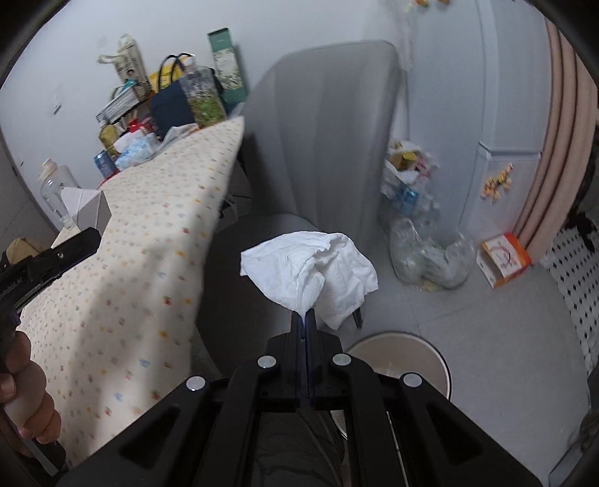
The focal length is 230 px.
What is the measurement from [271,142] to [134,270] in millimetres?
475

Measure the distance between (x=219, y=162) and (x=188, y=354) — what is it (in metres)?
0.30

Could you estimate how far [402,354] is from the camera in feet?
1.48

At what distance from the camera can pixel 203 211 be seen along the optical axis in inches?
10.56

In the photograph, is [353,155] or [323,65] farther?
[323,65]

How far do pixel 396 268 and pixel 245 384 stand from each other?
937 mm

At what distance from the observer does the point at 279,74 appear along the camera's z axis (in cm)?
44.3

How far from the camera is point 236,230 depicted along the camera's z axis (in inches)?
26.44

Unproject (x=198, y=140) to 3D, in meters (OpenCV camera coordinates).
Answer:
(-0.241, -0.276, 0.459)

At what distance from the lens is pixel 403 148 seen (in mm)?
903

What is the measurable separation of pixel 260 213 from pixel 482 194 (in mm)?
795

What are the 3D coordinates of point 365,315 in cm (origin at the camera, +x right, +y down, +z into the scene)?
(26.2, 23.3, 87.4)

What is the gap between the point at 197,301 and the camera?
22.1 cm

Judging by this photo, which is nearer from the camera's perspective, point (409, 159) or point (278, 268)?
point (278, 268)

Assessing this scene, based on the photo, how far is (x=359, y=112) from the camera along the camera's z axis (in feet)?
0.91

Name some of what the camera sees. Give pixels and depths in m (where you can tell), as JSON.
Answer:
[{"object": "crumpled white tissue", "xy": [310, 270], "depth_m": 0.137}, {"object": "grey floor", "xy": [505, 337]}, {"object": "small orange box", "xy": [503, 260]}, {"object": "round bin", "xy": [396, 346], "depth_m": 0.438}]

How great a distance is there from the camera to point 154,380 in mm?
137

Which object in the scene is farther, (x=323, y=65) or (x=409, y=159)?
(x=409, y=159)
